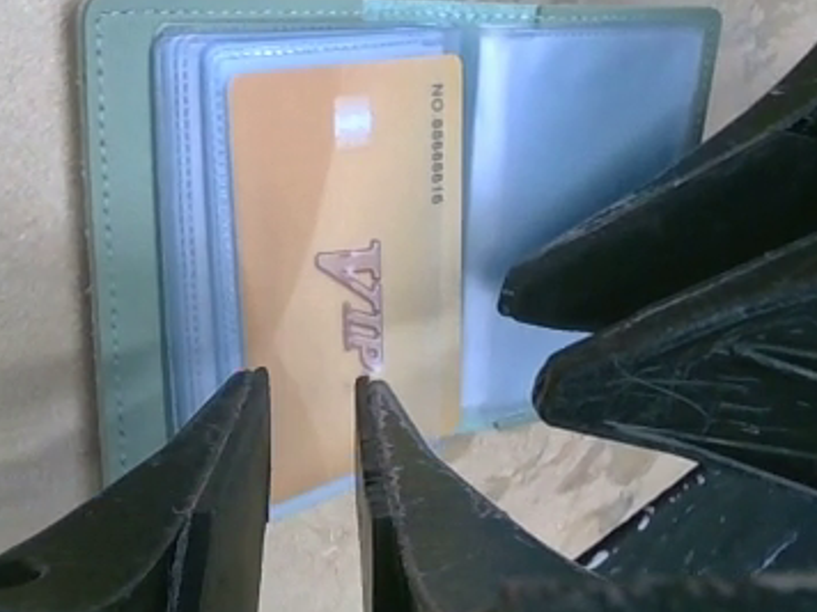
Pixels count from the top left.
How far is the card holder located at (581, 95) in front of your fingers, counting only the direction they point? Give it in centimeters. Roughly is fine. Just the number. 9
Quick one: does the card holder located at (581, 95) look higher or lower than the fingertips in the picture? Higher
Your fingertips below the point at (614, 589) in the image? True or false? False
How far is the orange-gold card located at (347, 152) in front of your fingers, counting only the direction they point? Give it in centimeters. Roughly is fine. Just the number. 5
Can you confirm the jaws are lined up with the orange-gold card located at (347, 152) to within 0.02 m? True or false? True
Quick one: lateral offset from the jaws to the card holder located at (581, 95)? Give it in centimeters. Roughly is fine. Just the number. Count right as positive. +6
